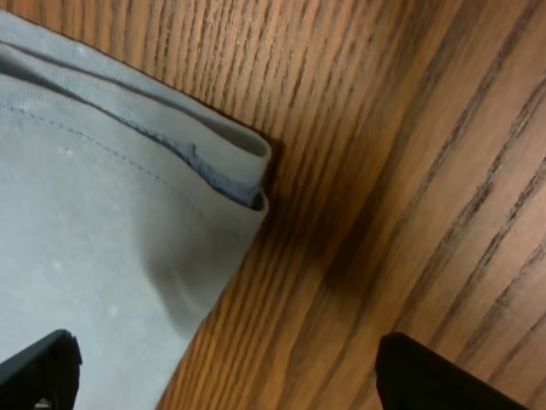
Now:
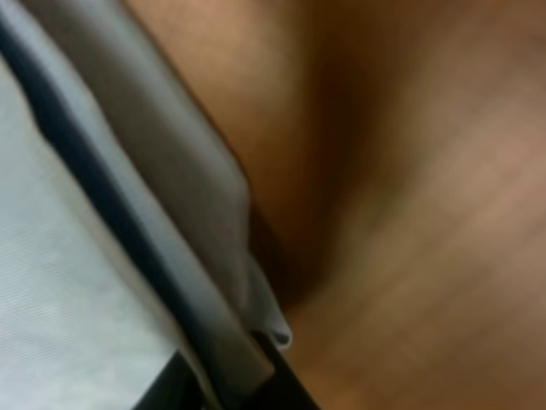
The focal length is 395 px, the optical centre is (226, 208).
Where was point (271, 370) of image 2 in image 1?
on the gripper
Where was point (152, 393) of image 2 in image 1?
on the gripper
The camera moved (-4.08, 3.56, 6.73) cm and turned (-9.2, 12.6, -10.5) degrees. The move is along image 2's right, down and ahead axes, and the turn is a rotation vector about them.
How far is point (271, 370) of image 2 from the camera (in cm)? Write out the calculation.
Same point in image 1: it moves with the camera, so can't triangulate
Depth by eye ≈ 7.1 cm
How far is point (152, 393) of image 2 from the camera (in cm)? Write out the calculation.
Same point in image 1: it moves with the camera, so can't triangulate
Depth by eye ≈ 6.3 cm
